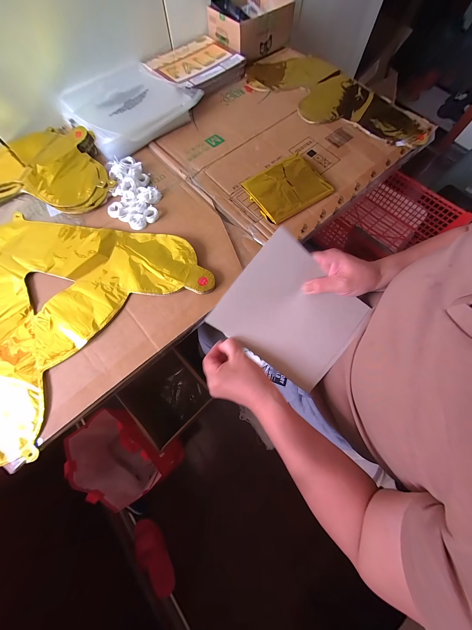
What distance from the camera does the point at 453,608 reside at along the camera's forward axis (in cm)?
12.4

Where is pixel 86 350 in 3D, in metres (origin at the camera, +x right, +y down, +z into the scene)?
(-0.221, 0.053, 0.312)

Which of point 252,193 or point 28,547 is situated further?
point 28,547

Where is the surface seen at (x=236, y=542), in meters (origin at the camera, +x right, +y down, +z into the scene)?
(0.001, 1.138, 1.058)

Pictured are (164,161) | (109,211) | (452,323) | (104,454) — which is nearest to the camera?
(452,323)

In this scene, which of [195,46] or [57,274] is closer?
[57,274]

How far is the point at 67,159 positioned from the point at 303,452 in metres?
0.669

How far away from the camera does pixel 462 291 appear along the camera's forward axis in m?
0.195

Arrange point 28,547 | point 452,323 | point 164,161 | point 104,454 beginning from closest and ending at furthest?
point 452,323
point 164,161
point 104,454
point 28,547

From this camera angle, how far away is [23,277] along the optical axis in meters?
0.344

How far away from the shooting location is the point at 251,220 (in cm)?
39.4

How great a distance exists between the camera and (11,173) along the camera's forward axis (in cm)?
49.6

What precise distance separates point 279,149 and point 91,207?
0.400m

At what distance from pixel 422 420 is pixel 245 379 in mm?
178

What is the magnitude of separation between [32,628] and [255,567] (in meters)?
0.846

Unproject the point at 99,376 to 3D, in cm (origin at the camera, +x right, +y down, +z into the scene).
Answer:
(-19.6, 8.8, 30.3)

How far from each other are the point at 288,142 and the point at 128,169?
343 millimetres

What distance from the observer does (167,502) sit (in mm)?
1079

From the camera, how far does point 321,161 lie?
0.452m

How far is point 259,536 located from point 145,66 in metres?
1.877

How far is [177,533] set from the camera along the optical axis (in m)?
1.013

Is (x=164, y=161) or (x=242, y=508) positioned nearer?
(x=164, y=161)

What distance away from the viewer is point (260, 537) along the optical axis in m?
1.088
